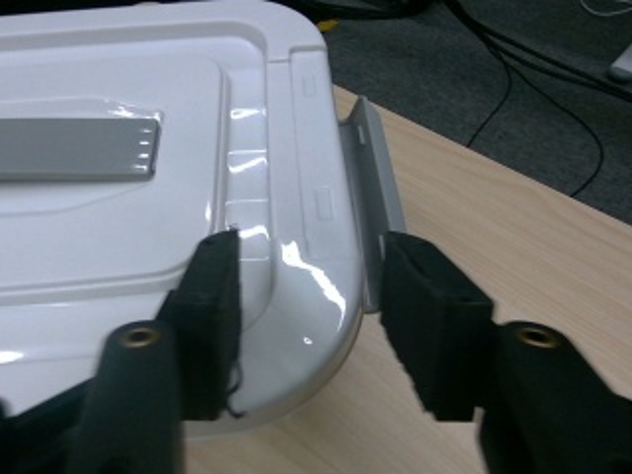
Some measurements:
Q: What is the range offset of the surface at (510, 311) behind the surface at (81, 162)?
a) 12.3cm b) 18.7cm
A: a
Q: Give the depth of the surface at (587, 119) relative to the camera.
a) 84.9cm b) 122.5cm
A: b
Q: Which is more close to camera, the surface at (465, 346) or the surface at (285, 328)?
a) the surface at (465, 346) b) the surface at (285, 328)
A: a
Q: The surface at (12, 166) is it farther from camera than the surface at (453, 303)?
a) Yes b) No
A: a
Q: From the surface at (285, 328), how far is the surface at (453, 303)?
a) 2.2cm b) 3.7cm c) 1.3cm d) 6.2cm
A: b
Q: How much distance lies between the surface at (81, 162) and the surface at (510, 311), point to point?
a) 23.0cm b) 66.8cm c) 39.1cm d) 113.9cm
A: a
